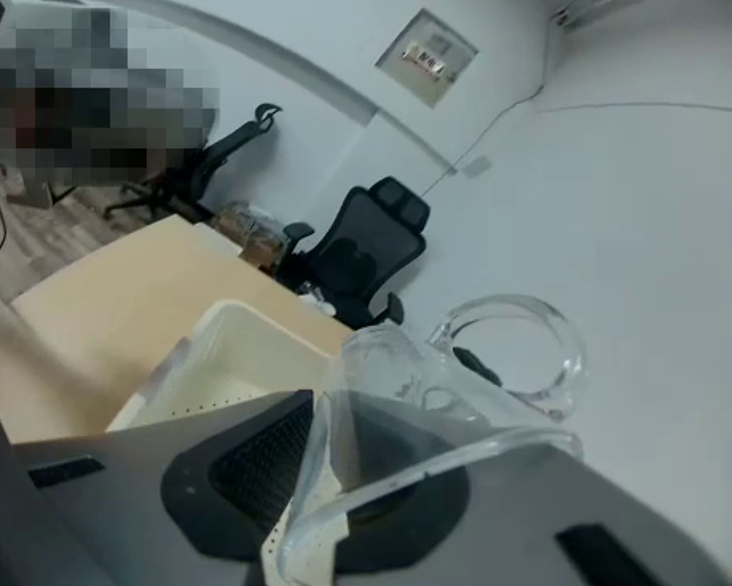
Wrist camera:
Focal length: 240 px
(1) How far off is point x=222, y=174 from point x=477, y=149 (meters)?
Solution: about 1.86 m
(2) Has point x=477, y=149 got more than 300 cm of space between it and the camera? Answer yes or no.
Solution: no
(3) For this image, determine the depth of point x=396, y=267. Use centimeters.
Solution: about 141 cm
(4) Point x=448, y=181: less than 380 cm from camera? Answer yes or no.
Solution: yes
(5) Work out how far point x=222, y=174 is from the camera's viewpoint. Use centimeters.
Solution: about 153 cm
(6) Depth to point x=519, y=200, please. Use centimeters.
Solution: about 106 cm
